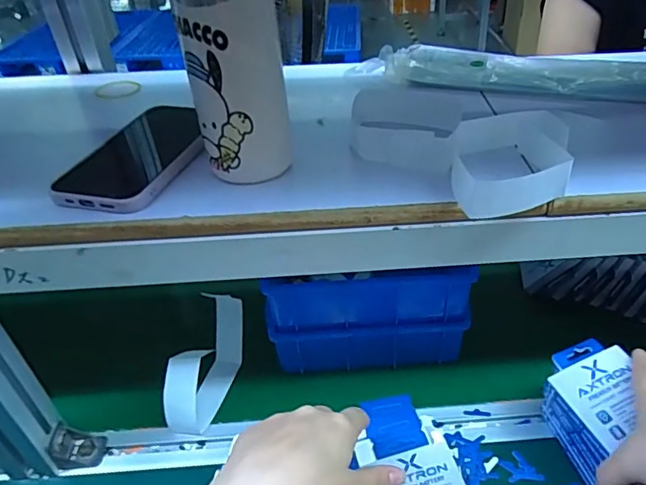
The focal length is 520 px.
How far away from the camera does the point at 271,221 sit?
366 mm

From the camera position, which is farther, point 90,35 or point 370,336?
point 90,35

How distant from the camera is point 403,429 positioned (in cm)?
44.9

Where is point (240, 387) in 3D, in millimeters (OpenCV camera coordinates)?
(-83, 147, 538)

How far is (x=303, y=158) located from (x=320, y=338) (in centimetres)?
18.3

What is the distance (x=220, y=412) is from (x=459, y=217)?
308mm

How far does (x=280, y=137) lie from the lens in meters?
0.376

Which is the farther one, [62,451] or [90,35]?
[90,35]

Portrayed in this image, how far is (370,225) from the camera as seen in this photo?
0.364m

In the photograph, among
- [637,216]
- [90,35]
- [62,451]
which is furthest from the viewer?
[90,35]

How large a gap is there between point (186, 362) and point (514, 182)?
33.8cm

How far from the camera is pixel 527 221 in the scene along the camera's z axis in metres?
0.363

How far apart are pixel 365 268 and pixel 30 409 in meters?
0.301

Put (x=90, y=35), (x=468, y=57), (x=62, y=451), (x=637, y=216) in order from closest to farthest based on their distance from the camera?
(x=637, y=216) → (x=62, y=451) → (x=468, y=57) → (x=90, y=35)

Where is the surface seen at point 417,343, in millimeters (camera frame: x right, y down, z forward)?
(95, 101, 511)

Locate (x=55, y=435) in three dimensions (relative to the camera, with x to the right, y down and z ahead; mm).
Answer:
(-229, 166, 469)

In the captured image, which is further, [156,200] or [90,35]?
[90,35]

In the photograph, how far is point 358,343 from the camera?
508 millimetres

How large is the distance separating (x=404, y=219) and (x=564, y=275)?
30.3cm

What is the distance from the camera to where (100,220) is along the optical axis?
0.367 meters

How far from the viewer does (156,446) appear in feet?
1.627

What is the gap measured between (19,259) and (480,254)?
32.6 centimetres

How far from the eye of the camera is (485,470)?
43.8 cm
